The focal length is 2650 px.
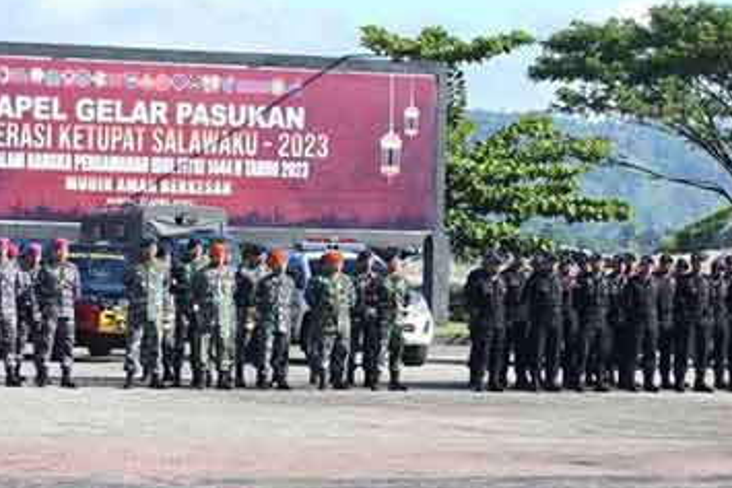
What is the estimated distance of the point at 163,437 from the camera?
20.3m

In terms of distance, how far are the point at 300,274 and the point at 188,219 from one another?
7908 mm

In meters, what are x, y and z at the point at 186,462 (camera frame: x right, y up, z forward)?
(-1.21, -1.47, 17.85)

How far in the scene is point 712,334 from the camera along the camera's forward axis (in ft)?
102

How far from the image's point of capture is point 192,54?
163ft

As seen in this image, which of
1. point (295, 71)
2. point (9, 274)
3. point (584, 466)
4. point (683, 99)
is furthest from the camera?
point (683, 99)

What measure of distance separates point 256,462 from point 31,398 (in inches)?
318

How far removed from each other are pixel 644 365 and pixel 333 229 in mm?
20432

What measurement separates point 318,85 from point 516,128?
491 inches

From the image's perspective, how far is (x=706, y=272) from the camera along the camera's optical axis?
104 feet

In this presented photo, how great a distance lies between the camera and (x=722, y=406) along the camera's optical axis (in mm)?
27451

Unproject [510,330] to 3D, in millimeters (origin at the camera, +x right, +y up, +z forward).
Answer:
(1658, -995, 30457)

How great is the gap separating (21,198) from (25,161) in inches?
27.2

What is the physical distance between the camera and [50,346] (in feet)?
94.0

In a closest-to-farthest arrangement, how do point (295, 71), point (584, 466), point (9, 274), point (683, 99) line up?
point (584, 466) → point (9, 274) → point (295, 71) → point (683, 99)

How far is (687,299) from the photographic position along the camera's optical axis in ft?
101

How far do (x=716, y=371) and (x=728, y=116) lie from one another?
3574 cm

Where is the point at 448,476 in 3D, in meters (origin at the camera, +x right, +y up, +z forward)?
(0.53, -1.51, 17.19)

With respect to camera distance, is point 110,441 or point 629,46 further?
point 629,46

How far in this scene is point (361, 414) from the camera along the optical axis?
24.3 metres

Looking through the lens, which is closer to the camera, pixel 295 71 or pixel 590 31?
pixel 295 71

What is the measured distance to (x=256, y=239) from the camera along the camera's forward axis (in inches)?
1976

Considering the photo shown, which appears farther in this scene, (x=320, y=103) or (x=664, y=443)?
(x=320, y=103)
